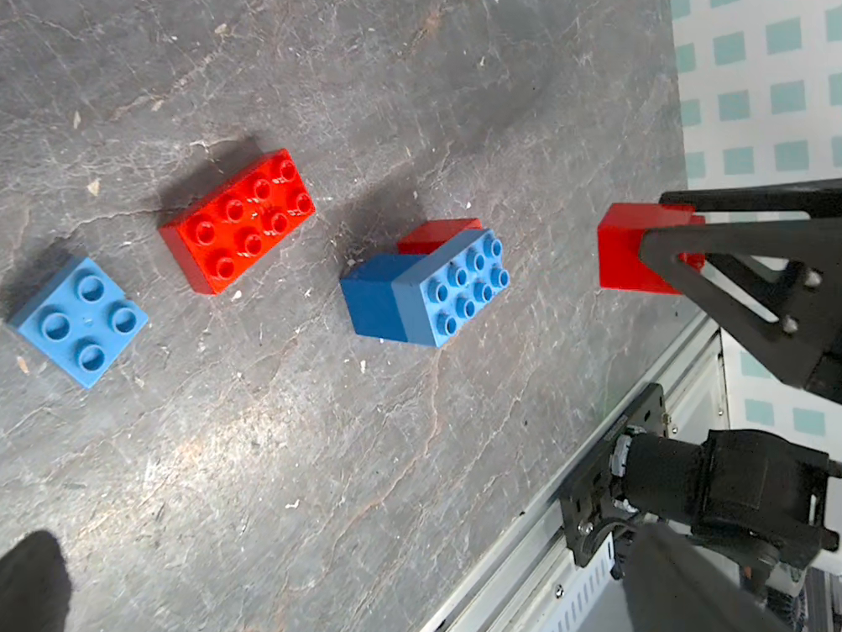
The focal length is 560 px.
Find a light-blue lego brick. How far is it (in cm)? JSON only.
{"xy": [81, 320], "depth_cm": 19.5}
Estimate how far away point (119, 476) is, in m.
0.221
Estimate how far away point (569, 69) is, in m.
0.467
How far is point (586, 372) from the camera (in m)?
0.480
